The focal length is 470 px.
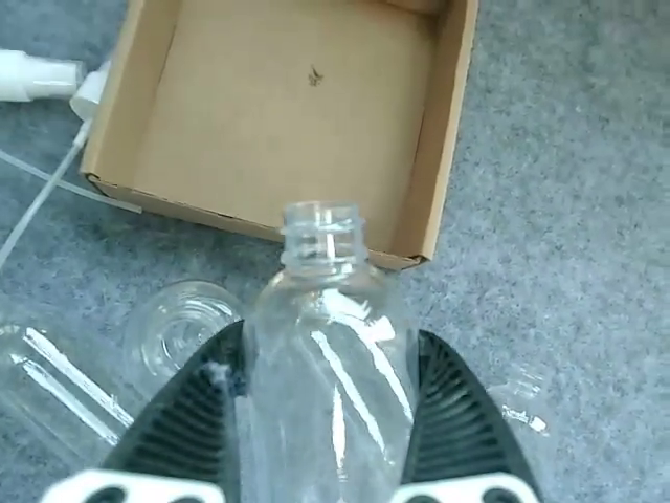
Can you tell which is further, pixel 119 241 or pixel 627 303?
pixel 627 303

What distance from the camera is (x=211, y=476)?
0.271ft

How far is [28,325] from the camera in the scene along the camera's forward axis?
218 millimetres

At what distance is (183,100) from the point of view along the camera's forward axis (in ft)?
0.80

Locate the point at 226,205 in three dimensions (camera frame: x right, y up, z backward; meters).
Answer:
(-0.061, 0.023, -0.239)

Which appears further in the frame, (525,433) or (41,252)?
(525,433)

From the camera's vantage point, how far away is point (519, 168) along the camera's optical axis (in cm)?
27.2

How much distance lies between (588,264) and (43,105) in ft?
0.99

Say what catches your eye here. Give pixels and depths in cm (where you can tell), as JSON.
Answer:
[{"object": "cardboard box", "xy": [440, 137], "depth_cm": 22.8}, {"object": "clear plastic bottle", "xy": [322, 294]}]

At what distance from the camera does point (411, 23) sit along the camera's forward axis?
0.27 m

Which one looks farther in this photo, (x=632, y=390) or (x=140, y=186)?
(x=632, y=390)

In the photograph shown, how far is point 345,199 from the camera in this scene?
0.822 feet

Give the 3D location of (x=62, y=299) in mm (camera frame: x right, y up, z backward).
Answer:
(-133, -22, -222)

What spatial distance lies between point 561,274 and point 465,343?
7.0 cm

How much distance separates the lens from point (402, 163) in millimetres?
259

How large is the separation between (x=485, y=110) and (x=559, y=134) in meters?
0.05

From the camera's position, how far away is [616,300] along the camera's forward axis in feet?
0.88

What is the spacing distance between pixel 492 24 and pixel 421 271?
0.16m
